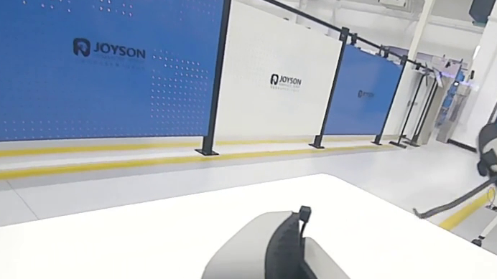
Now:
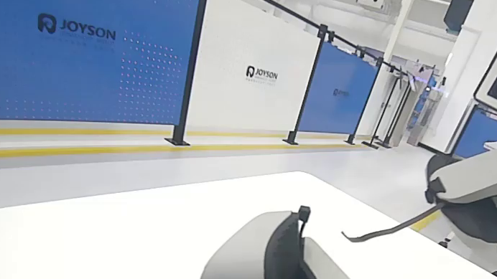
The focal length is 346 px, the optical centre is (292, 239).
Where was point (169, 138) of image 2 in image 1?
[198, 149]
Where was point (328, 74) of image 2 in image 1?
[352, 76]
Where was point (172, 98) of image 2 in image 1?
[200, 110]
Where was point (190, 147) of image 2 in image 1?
[219, 156]
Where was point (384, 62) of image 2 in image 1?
[409, 60]
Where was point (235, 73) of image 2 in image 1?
[260, 82]
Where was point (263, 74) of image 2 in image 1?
[287, 81]
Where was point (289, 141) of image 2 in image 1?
[316, 145]
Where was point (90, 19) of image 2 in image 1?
[121, 40]
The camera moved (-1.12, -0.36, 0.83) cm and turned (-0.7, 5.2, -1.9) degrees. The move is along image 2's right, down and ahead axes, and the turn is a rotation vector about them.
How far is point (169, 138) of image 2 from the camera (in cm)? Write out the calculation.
In image 1: (198, 149)
Lens distortion: small
Corrected for the turn = (198, 149) rotated by (0.7, -5.2, 1.9) degrees = (166, 138)
Disparity in x = 166 - 169 = -3 px, too small to triangulate
Estimated depth ~ 250.6 cm
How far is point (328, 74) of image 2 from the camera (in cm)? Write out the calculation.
In image 1: (352, 76)
Lens distortion: small
Corrected for the turn = (352, 76) rotated by (0.7, -5.2, 1.9) degrees = (326, 74)
Disparity in x = 326 - 328 = -2 px, too small to triangulate
Estimated depth ~ 347.8 cm
